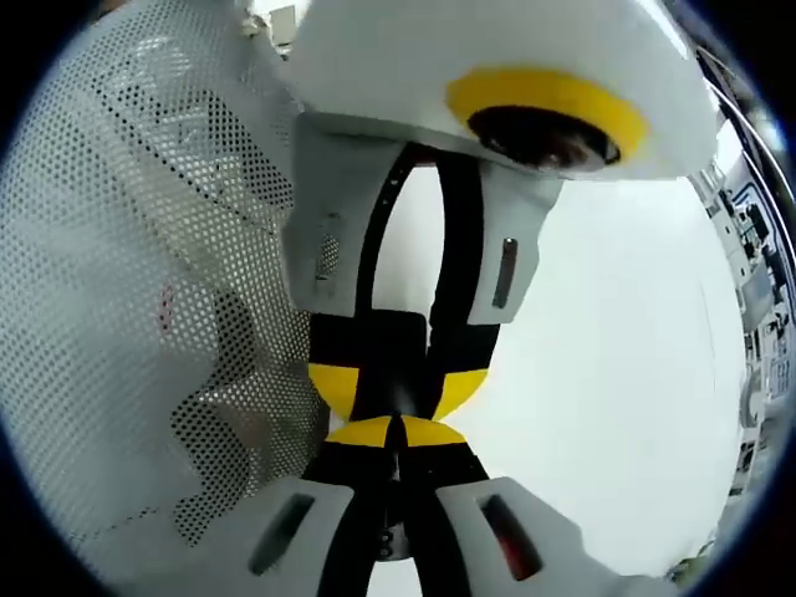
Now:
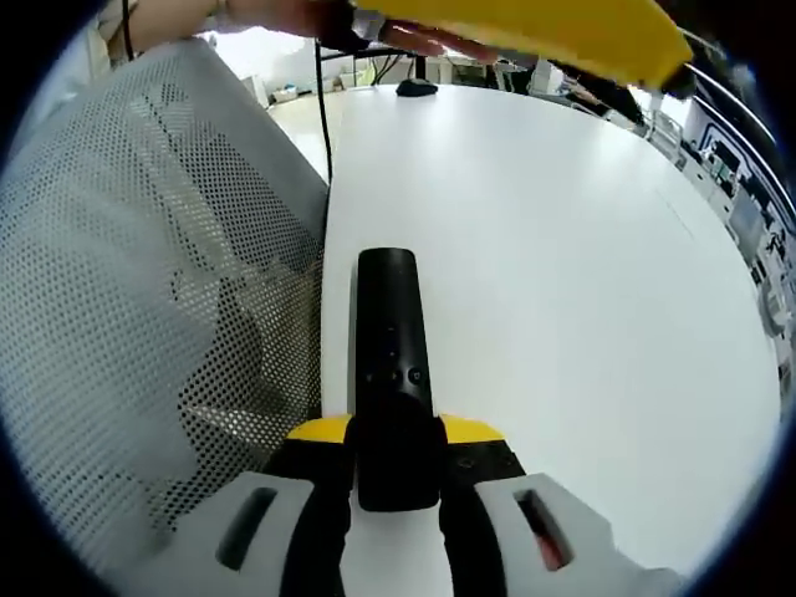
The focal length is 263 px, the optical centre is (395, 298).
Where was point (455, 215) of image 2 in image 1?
hidden
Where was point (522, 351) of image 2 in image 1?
[524, 438]
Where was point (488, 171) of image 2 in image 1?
hidden
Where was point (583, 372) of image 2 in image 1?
[567, 460]
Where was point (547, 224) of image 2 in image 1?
[588, 291]
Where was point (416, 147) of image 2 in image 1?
hidden
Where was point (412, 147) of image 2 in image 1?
hidden
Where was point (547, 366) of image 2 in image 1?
[540, 453]
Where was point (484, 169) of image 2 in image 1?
hidden
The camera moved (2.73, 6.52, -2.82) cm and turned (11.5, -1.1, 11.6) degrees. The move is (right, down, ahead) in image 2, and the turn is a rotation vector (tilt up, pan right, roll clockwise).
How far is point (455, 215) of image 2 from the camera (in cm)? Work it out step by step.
Same point in image 1: hidden, so can't triangulate
Depth by eye ≈ 21.2 cm
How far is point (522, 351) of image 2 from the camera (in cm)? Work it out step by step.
Same point in image 1: (524, 438)
Lens distortion: too large to triangulate
Depth by eye ≈ 14.6 cm
